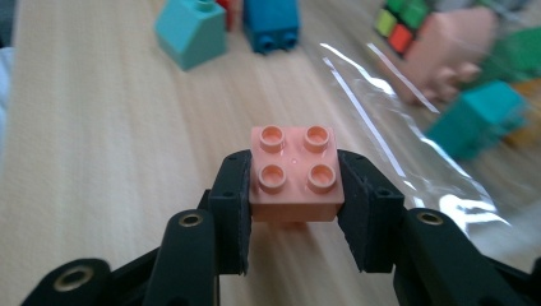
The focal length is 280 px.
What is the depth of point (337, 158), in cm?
8.7
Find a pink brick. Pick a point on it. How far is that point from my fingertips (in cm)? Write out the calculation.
Where the fingertips would meet: at (292, 169), depth ≈ 11.2 cm
Pink brick: at (295, 179), depth ≈ 8.2 cm
Ahead = object depth - fingertip depth = 8.2 - 11.2 = -3.0 cm
Right of the fingertips ≈ -0.1 cm
Down from the fingertips ≈ 0.1 cm
Distance = sqrt(ahead^2 + right^2 + down^2) = sqrt((-3.0)^2 + (-0.1)^2 + 0.1^2) = 3.0 cm
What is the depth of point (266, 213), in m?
0.084
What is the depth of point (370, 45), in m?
0.197
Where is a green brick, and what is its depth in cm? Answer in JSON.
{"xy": [385, 18], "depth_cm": 19.3}
